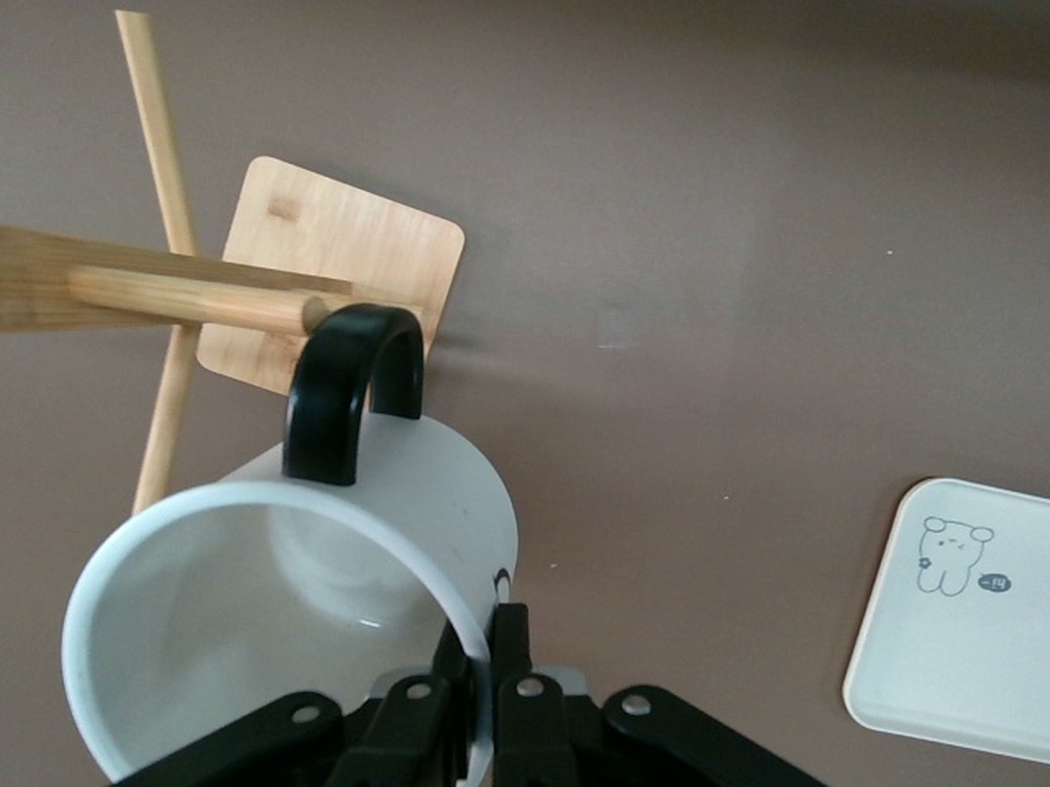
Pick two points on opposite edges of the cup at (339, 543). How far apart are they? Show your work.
True size ≈ 9.9 cm
Edge pixels: (105, 542), (516, 545)
Size in pixels = √((516 - 105)² + (545 - 542)²) = 411 px
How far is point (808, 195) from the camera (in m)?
0.470
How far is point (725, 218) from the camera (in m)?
0.471
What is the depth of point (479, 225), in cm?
46.6
